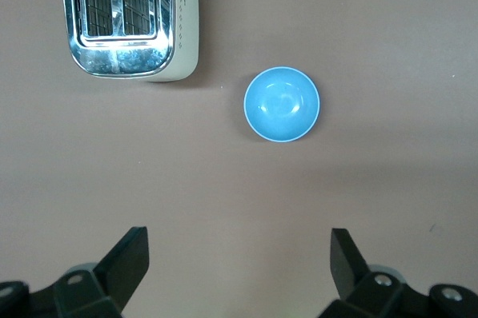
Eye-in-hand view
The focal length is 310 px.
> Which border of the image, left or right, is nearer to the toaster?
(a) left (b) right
a
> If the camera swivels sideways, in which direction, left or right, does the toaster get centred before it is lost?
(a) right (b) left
b
